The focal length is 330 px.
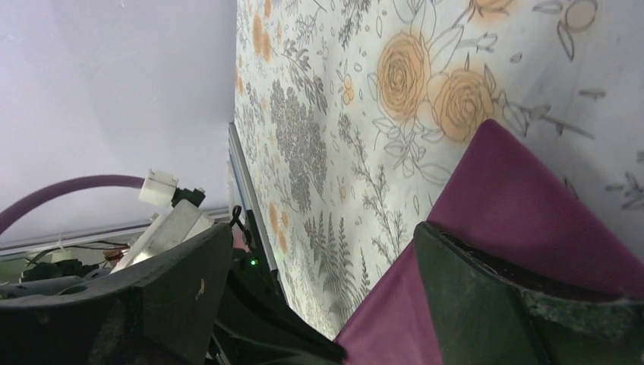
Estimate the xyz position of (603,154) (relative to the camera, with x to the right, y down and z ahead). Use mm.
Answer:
(71, -8, 83)

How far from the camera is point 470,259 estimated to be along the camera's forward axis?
0.311ft

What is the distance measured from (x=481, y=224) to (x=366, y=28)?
11.7 cm

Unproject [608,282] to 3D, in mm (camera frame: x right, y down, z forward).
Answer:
(72, 24, 83)

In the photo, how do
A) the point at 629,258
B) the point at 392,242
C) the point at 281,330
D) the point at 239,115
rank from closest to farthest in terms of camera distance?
the point at 629,258
the point at 392,242
the point at 281,330
the point at 239,115

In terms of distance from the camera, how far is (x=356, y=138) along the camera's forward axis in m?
0.20

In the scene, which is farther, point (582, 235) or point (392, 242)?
point (392, 242)

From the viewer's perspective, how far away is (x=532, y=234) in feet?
0.32

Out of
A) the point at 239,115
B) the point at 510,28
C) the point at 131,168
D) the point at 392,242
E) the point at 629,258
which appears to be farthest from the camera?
the point at 131,168

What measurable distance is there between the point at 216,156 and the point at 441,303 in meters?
0.68

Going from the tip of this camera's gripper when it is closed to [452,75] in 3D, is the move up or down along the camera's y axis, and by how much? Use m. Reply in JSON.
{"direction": "up", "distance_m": 0.060}

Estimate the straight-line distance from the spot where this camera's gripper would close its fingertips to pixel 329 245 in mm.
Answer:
116

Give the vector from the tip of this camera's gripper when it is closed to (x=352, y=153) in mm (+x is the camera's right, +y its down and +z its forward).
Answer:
(18, -38, 56)

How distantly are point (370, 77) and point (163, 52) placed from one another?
46.9cm

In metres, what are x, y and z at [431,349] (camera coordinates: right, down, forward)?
(0.051, 0.077, 0.155)

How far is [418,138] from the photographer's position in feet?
0.48

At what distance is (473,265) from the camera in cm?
9.0

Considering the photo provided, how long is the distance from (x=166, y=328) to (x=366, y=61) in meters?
0.15

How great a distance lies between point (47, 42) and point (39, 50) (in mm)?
17

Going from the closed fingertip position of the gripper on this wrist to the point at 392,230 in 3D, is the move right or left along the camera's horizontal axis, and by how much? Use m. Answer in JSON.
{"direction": "right", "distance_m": 0.037}

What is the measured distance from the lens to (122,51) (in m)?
0.49

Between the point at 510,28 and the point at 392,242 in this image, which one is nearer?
the point at 510,28

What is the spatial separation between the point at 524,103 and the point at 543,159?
0.71 inches

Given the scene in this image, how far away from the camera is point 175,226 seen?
0.18 meters

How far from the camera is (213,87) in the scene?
0.59 m

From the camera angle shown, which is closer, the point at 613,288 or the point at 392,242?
the point at 613,288

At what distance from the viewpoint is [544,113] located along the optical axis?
0.10 meters
